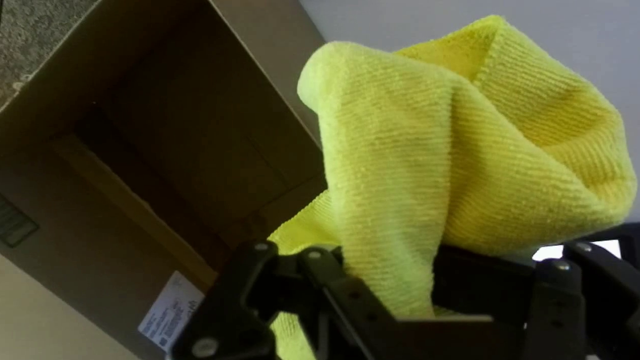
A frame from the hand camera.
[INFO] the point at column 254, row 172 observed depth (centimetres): 61.2
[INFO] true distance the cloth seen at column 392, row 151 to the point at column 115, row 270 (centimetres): 47.7
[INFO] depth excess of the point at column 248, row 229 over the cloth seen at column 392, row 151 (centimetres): 55.3
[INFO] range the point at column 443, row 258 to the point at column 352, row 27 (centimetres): 42.8
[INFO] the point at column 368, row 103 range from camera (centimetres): 12.1
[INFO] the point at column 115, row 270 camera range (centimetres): 48.0
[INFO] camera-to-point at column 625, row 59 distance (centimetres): 47.6
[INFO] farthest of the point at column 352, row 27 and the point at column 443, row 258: point at column 352, row 27
